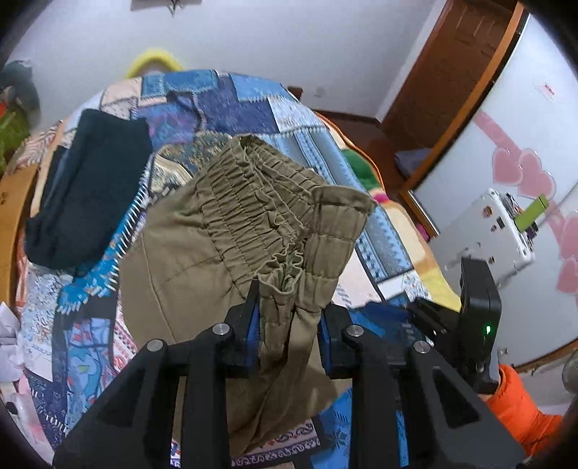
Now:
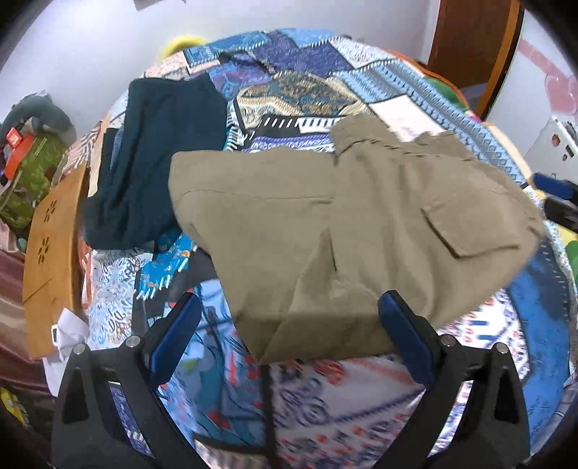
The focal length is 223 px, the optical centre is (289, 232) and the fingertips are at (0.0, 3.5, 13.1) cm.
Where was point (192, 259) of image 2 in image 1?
[92, 298]
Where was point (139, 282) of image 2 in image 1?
[60, 298]
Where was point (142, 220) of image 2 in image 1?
[68, 248]
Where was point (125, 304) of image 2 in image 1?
[48, 314]
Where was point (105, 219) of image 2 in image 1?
[41, 239]
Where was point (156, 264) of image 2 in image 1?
[74, 287]
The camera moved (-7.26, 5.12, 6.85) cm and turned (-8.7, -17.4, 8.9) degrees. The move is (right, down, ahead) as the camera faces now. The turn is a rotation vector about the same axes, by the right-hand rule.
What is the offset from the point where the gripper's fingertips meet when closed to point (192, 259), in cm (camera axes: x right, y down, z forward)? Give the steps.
Same point in image 1: (92, 298)
Lens distortion: too large to triangulate
Depth ~ 15.7 cm
Right of the camera ~ -7.4 cm
Down from the camera ~ 2.1 cm
From the fingertips = (right, down, depth) - fingertips = (-7.4, 2.1, 15.7) - (0.0, 3.5, 13.1) = (-7.4, -1.4, 2.6) cm
Is that point where the fingertips would close? no
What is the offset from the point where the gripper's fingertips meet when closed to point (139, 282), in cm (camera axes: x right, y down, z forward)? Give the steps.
Same point in image 1: (60, 298)
Lens distortion: too large to triangulate
Depth ~ 24.2 cm
Right of the camera ~ -20.0 cm
Down from the camera ~ 6.7 cm
From the fingertips = (right, down, depth) - fingertips = (-20.0, 6.7, 24.2) - (0.0, 3.5, 13.1) = (-20.0, 3.2, 11.1) cm
Is that point where the fingertips would close? no
